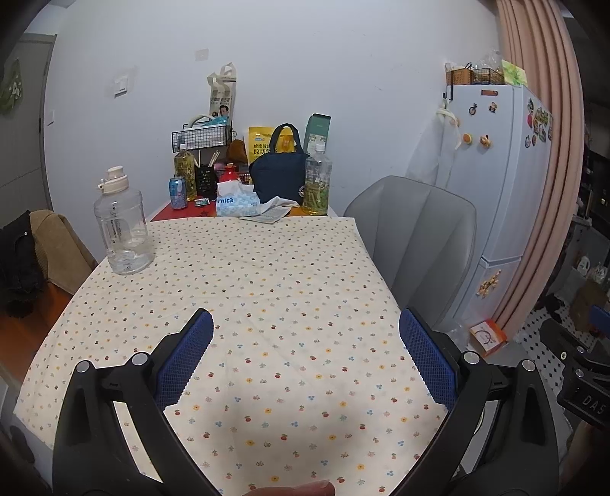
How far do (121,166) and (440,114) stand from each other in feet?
4.656

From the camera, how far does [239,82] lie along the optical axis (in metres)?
0.877

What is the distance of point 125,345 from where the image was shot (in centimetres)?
25.8

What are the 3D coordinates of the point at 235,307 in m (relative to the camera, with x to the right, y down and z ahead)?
(-0.117, 0.107, 0.374)

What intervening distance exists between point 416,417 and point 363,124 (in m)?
1.185

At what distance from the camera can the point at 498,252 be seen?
0.849 meters

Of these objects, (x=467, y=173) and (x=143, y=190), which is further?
(x=143, y=190)

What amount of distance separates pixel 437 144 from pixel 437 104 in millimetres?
246

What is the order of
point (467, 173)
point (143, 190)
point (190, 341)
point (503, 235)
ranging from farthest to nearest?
point (143, 190) → point (467, 173) → point (503, 235) → point (190, 341)

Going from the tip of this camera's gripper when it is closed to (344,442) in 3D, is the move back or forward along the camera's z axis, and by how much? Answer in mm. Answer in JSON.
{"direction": "forward", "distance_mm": 56}

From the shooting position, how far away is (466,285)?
100.5cm

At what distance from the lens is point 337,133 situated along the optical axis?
106.0cm

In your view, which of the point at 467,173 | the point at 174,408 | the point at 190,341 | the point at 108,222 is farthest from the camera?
the point at 467,173

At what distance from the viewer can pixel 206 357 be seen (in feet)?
0.911

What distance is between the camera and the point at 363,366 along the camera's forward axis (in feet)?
0.939

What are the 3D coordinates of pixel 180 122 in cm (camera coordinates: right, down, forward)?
(-60.5, -59.3, 91.2)

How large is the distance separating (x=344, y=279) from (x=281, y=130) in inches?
26.92

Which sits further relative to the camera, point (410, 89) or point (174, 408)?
point (410, 89)

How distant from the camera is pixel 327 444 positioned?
0.608 ft

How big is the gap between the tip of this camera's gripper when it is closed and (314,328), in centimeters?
23.7

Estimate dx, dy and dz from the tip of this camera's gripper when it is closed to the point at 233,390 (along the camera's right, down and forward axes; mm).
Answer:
(-88, 146, 108)

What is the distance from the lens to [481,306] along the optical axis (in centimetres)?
103.5

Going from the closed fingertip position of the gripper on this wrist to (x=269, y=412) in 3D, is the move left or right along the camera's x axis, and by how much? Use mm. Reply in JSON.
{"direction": "left", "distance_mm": 40}

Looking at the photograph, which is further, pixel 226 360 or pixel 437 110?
pixel 437 110

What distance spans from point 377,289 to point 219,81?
0.939m

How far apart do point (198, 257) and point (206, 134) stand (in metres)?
0.632

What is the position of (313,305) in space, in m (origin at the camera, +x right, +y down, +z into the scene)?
(0.016, 0.105, 0.395)
